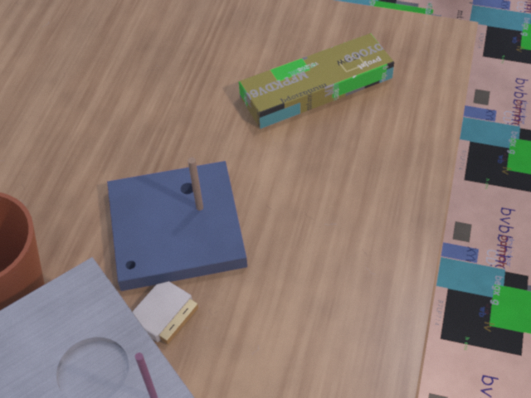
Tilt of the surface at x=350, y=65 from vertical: 90 degrees
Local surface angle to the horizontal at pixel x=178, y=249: 0 degrees
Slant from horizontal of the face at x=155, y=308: 0 degrees
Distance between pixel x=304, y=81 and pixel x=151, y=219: 7 inches
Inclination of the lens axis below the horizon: 54 degrees
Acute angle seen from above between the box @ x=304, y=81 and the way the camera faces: 67 degrees
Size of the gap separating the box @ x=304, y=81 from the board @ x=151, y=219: 2 inches
